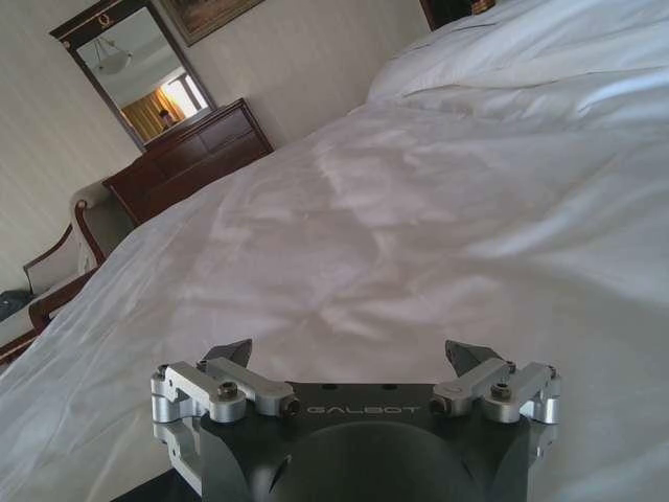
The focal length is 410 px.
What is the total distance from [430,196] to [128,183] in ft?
9.59

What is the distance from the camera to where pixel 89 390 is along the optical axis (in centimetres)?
46.9

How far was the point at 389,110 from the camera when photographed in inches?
39.37

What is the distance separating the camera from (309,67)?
10.624 feet

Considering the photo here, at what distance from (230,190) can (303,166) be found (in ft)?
1.07

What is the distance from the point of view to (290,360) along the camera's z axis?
13.70 inches

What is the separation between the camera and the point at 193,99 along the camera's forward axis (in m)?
3.17

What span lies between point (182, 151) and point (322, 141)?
2.09 m

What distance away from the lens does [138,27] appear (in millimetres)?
2940

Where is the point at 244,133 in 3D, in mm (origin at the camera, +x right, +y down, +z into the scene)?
(-609, -861, 2896)

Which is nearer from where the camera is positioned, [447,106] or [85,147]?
[447,106]

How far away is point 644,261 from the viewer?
234mm

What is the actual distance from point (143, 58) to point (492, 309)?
346.4 cm

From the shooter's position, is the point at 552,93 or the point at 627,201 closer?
the point at 627,201

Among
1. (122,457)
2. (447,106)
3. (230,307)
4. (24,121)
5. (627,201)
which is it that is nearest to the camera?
(627,201)

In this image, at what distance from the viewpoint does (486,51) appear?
2.400ft

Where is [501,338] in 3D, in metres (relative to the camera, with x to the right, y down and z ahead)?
(0.104, 0.051, 0.248)

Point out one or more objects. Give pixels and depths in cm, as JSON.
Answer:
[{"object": "duvet", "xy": [418, 231], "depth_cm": 42.2}]
